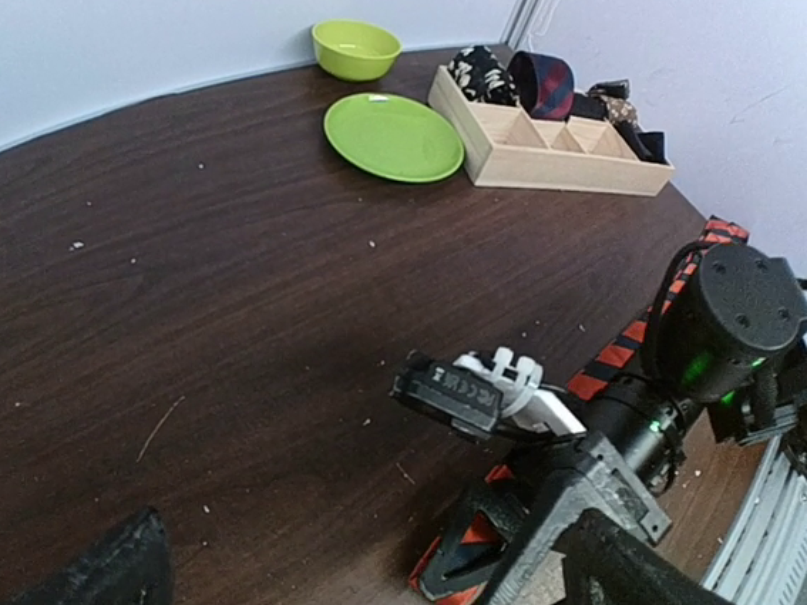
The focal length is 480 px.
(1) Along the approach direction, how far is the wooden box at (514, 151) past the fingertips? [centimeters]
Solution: 41.7 cm
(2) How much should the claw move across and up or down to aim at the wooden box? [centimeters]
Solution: right 14.8 cm, up 3.1 cm
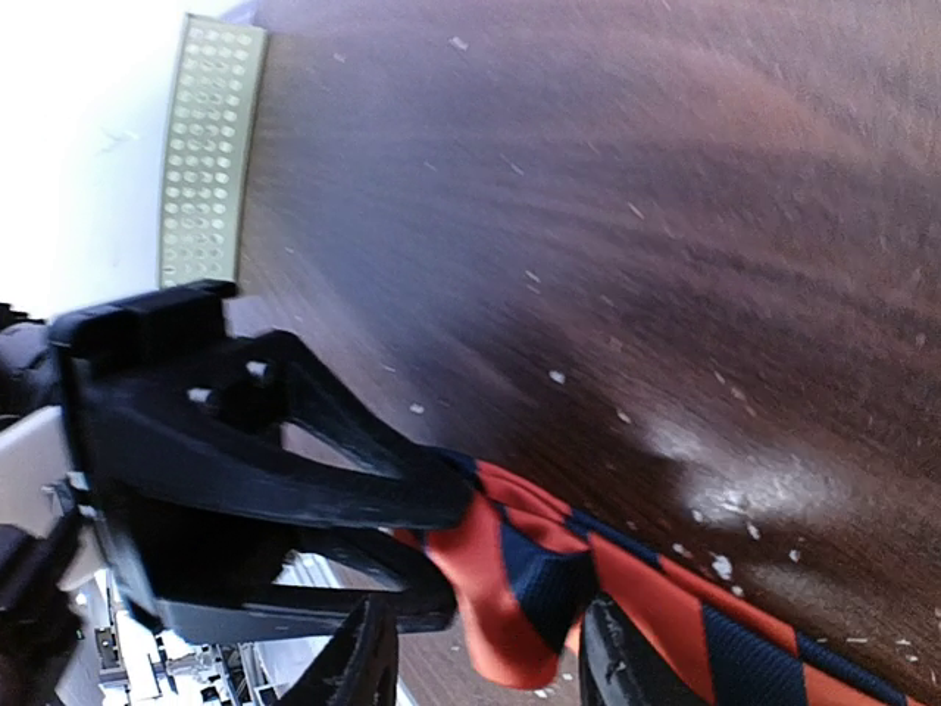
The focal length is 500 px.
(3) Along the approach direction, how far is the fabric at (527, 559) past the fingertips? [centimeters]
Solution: 0.9 cm
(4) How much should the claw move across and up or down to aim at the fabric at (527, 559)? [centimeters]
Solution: right 0.9 cm, up 0.8 cm
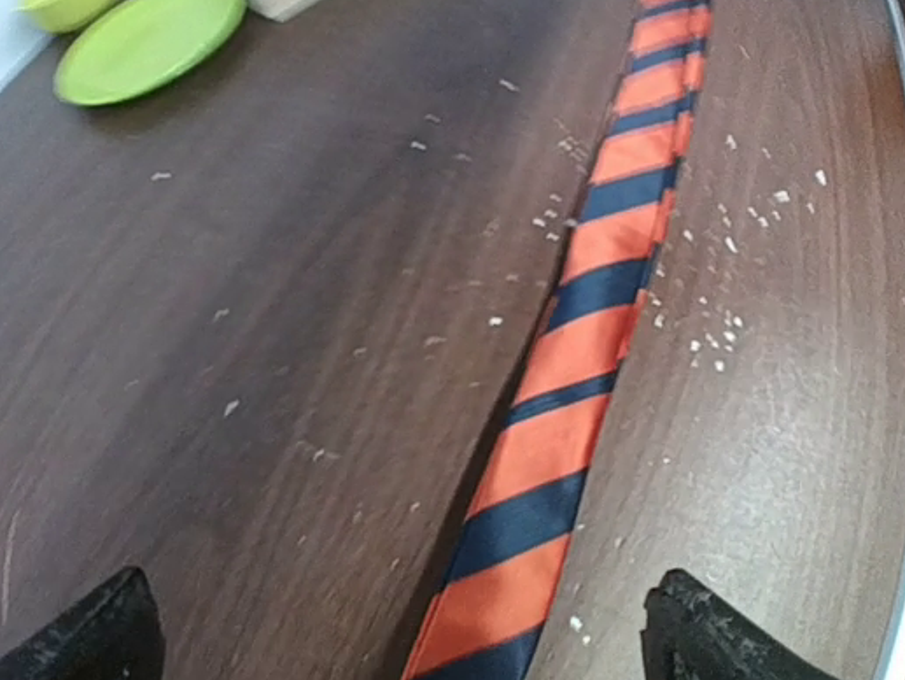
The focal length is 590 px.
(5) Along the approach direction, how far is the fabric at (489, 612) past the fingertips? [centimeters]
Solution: 5.0 cm
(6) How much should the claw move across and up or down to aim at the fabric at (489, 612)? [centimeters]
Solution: right 2.7 cm, down 6.9 cm
